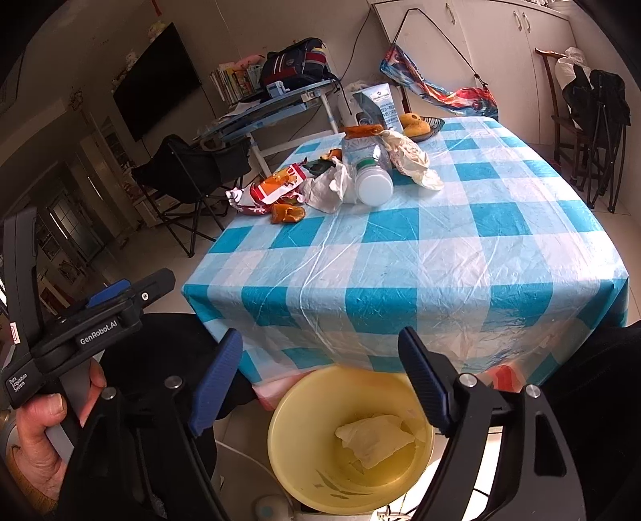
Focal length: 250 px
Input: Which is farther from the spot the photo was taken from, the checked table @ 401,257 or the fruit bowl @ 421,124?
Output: The fruit bowl.
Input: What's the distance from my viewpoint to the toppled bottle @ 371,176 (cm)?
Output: 22.8 cm.
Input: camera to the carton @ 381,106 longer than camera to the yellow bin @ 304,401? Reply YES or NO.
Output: NO.
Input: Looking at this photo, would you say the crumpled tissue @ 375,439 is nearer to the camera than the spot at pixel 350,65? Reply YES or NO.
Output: YES.
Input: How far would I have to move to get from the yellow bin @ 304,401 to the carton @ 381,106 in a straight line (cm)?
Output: 42.6 cm.
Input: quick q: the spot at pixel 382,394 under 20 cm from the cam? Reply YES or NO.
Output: NO.
